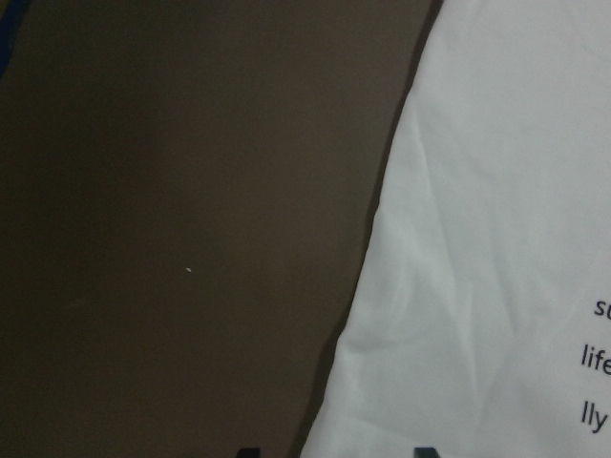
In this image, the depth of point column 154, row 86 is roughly 18 cm.
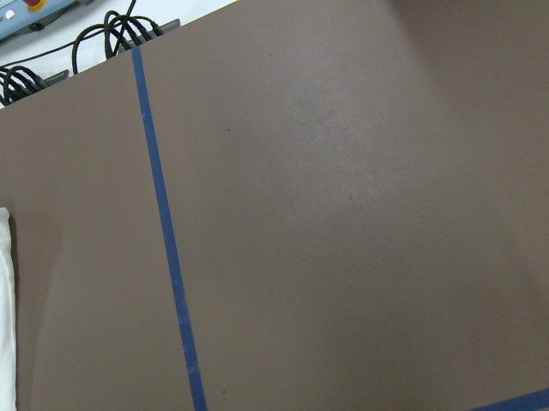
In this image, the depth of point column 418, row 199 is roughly 30 cm.
